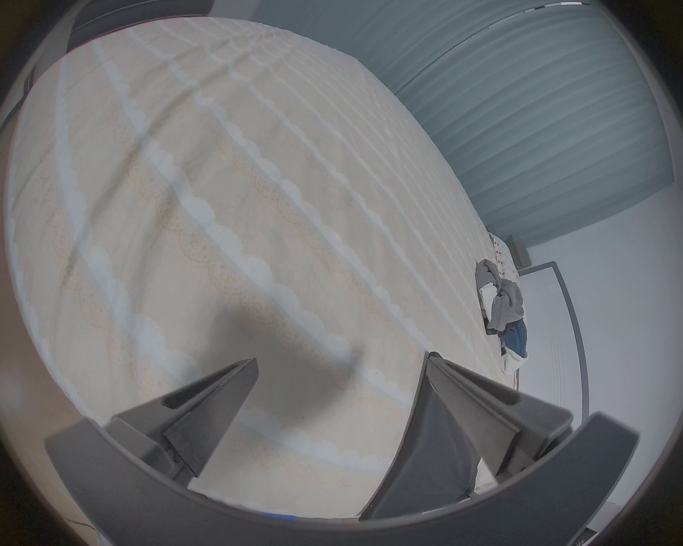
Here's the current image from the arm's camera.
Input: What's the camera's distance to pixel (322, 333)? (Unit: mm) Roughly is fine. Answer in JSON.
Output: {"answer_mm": 138}
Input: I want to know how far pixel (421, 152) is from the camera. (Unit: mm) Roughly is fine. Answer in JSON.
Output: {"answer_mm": 527}
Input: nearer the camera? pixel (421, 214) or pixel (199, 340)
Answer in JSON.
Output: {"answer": "pixel (199, 340)"}
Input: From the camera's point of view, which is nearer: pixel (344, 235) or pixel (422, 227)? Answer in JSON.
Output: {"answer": "pixel (344, 235)"}
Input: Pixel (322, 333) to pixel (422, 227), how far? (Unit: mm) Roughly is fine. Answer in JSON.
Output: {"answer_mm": 270}
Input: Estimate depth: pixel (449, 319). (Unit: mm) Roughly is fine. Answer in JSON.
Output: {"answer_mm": 286}
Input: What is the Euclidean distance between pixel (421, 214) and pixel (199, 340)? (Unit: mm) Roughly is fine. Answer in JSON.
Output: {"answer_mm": 370}
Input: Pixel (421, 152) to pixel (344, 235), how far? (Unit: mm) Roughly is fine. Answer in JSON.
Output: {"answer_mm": 574}
